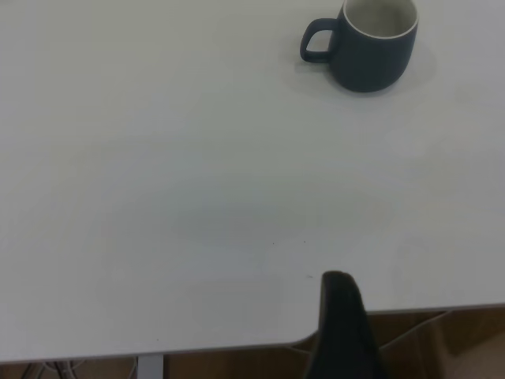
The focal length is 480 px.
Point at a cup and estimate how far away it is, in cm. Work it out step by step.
Location: (367, 55)
Edge pixels: (301, 46), (413, 46)
Span in pixels = 413 − 301 = 112 px
Physical span ≈ 12.2 cm
Distance from the camera = focal length × physical span / span in pixels = 480 × 12.2 / 112 = 52.3 cm
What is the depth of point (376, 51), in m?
0.511
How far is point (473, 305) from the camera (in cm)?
46.8
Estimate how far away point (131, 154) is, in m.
0.526
